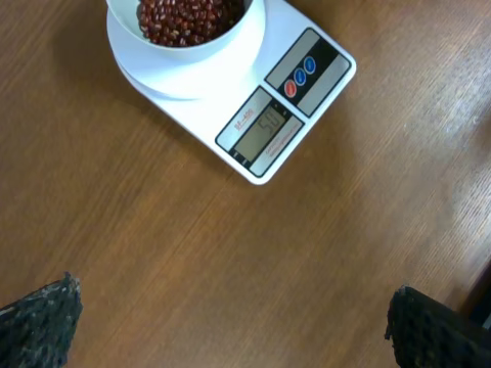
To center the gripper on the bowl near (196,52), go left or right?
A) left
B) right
A
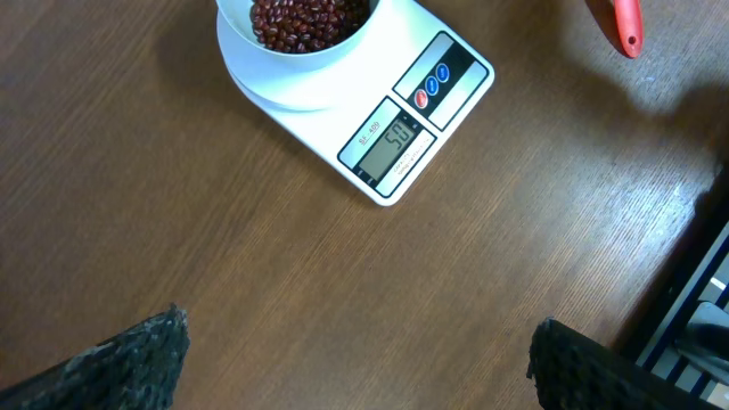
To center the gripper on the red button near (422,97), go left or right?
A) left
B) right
B
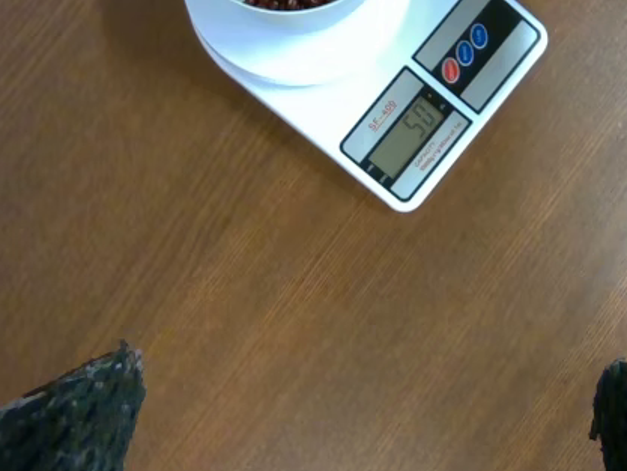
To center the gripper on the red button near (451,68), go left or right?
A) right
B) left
A
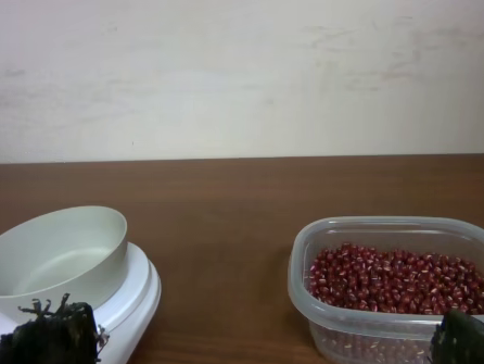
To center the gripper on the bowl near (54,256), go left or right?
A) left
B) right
A
